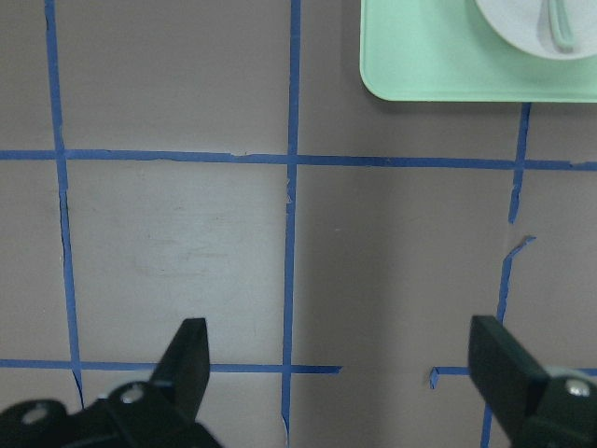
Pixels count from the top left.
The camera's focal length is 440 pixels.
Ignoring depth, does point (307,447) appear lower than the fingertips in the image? Yes.
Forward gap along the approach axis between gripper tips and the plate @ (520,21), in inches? 12.1 in.
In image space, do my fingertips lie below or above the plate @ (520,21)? Below.
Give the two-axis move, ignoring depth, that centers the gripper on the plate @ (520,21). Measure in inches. Right: 7.4 in and up: 6.9 in.
